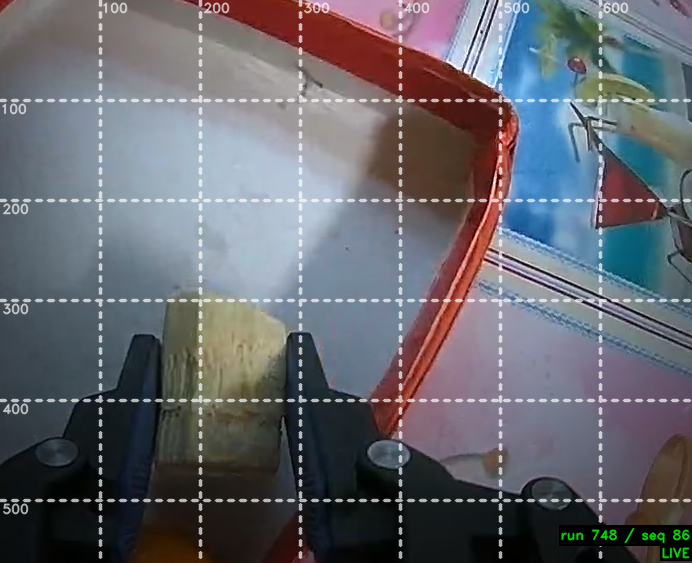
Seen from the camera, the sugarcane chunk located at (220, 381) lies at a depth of 9.9 cm.
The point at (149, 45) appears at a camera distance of 16.7 cm.
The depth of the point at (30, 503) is 6.1 cm.
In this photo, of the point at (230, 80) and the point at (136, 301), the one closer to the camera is the point at (136, 301).
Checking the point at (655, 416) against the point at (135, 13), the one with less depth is the point at (655, 416).
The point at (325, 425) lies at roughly 9.0 cm from the camera.
